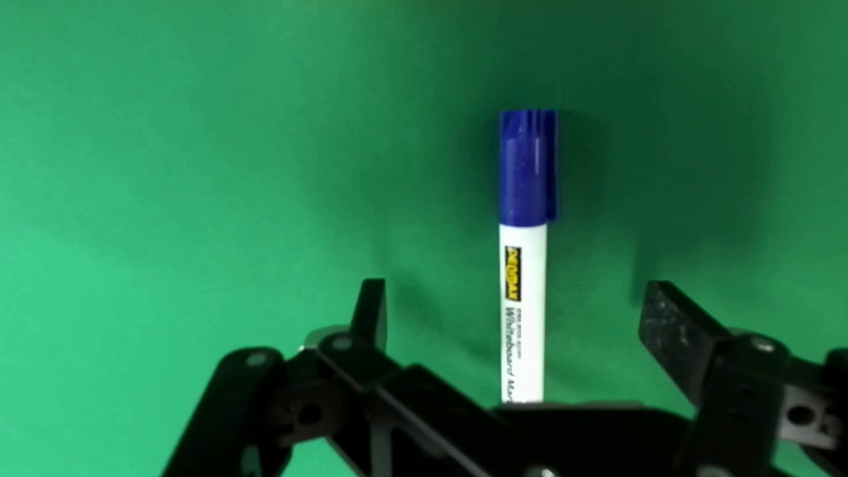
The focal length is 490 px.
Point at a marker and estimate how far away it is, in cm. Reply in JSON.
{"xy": [528, 124], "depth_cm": 15.3}
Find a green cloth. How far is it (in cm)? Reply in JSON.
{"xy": [248, 141], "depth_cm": 17.2}
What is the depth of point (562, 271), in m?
0.177
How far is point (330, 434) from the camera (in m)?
0.117
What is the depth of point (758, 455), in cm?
7.4
